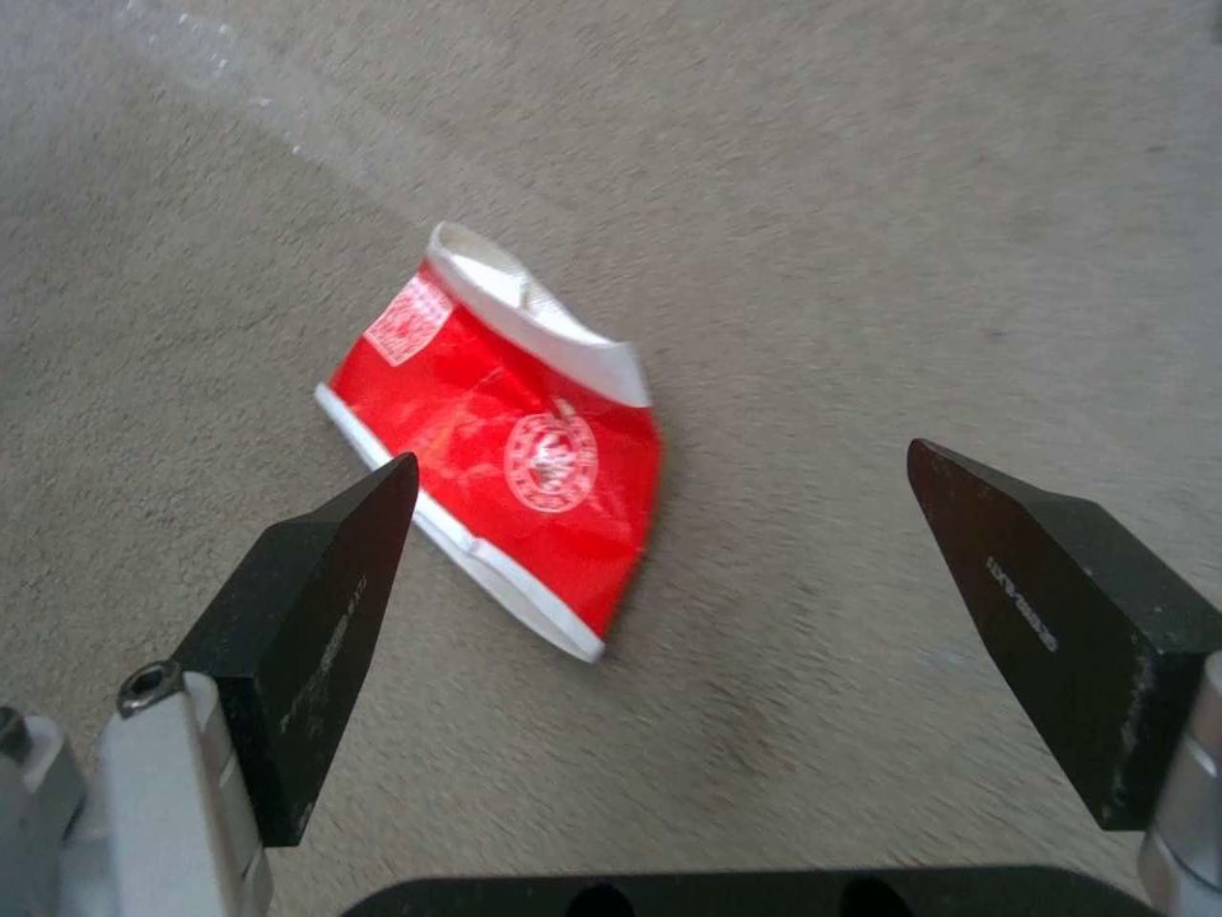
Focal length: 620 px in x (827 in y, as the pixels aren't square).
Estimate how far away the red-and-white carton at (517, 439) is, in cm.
27.8
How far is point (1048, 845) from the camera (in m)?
0.225
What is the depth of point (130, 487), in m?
0.293
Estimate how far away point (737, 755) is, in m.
0.240
